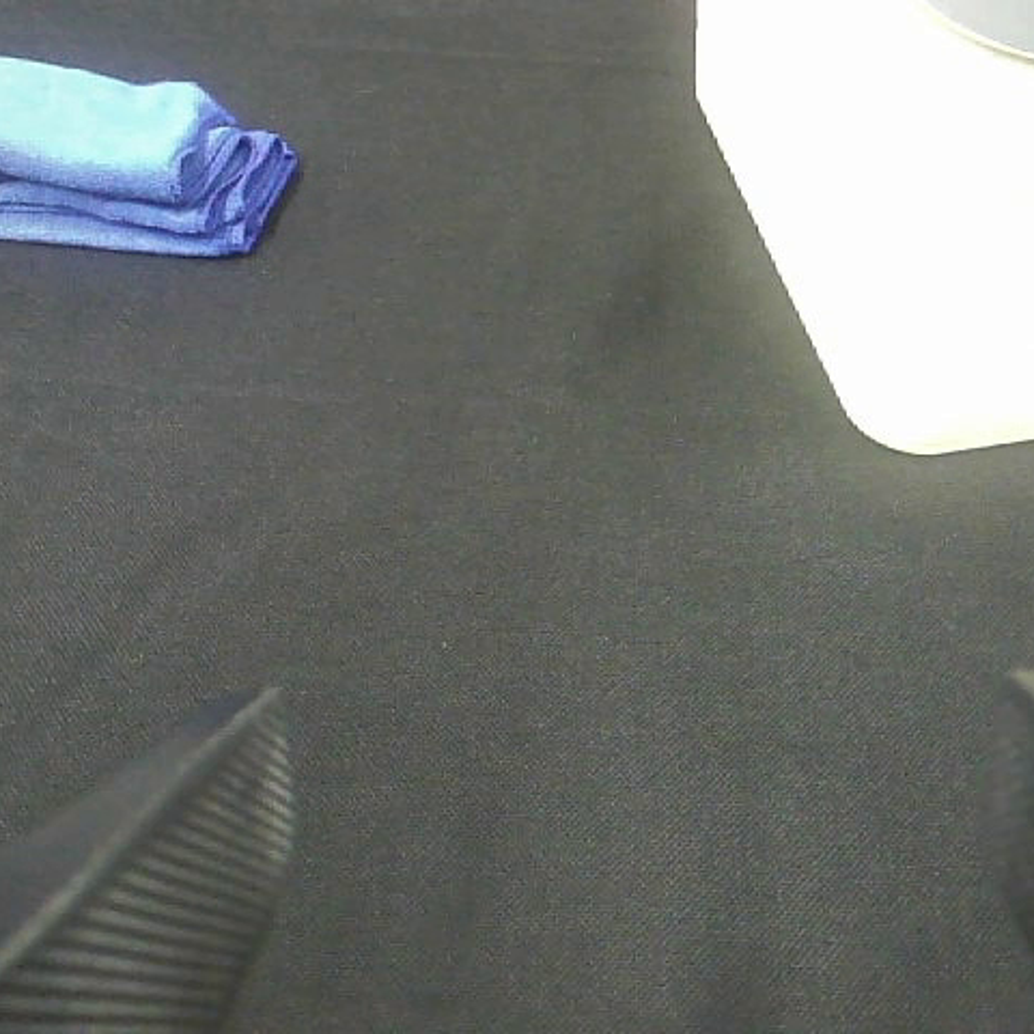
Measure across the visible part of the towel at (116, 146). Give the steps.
True size ≈ 8.3 cm
Opposite edges: (108, 246), (122, 83)
Size in the image = √((122 − 108)² + (246 − 83)²) = 164 px
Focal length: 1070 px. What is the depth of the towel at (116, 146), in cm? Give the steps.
Distance = focal length × true size / size in the image = 1070 × 8.3 / 164 = 54.2 cm
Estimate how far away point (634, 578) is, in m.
0.42
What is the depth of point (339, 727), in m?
0.38
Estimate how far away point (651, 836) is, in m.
0.36
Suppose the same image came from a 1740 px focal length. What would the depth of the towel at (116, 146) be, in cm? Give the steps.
Distance = focal length × true size / size in the image = 1740 × 8.3 / 164 = 88.1 cm
